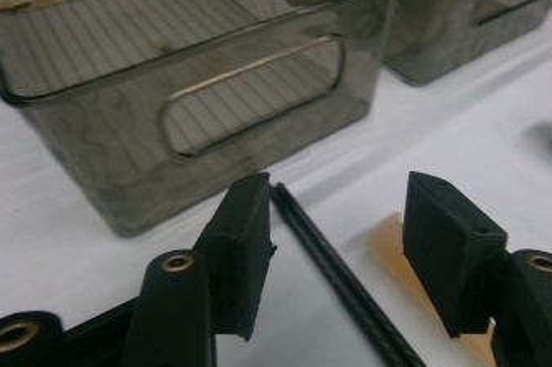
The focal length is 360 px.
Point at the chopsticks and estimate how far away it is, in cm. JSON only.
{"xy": [332, 265], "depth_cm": 15.3}
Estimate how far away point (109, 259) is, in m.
0.15
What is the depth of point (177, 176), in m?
0.15
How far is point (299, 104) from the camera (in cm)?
16.8
